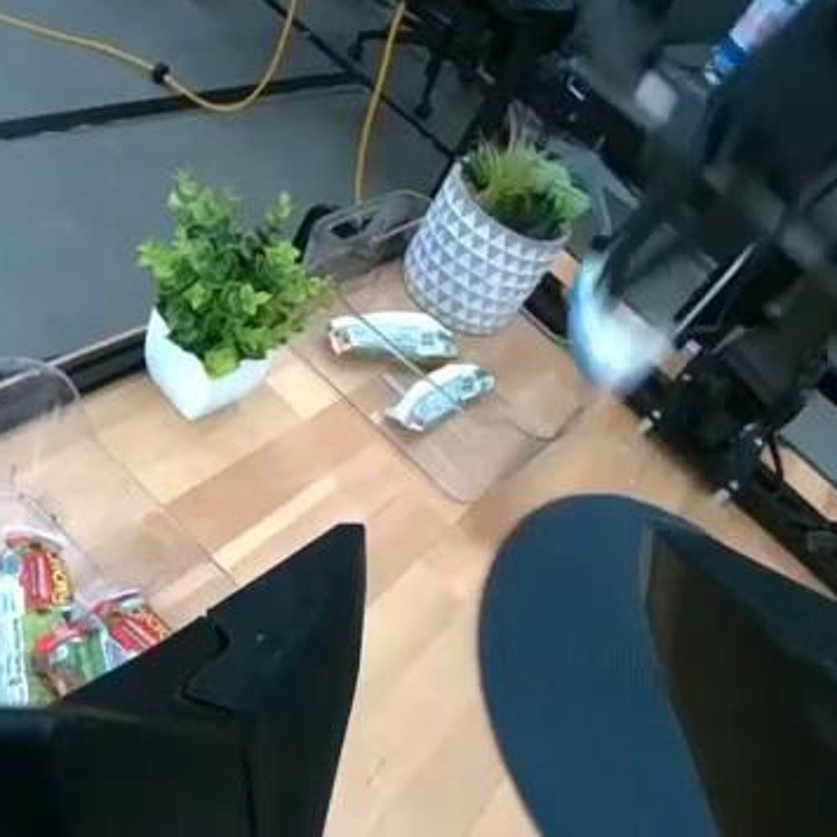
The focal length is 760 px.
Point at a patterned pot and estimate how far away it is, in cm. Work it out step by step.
Pixel: (476, 264)
Endpoints: (420, 223), (525, 295)
Span in the image = √((525 - 420)² + (295 - 223)²) = 127 px
Physical span ≈ 12.5 cm
Depth = focal length · physical span / span in the image = 760 · 12.5 / 127 = 74.8 cm
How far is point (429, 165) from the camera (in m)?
2.85
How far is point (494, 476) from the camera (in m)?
0.67
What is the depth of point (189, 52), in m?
2.58
